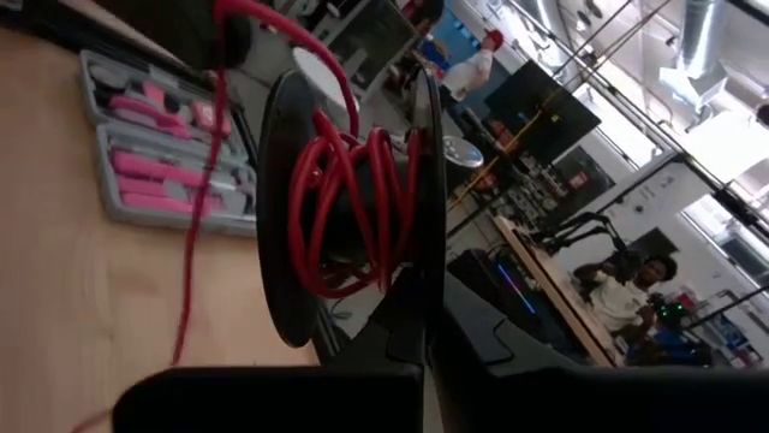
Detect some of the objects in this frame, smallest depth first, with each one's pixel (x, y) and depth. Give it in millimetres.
1. wooden desk: [90, 303]; 313 mm
2. pink hand tool: [133, 193]; 388 mm
3. pink hand tool: [124, 162]; 399 mm
4. pink hand tool: [168, 123]; 499 mm
5. gray tool case: [232, 191]; 510 mm
6. pink hand tool: [202, 112]; 562 mm
7. white round stool: [463, 158]; 962 mm
8. wooden desk: [555, 283]; 2196 mm
9. black monitor: [565, 119]; 2304 mm

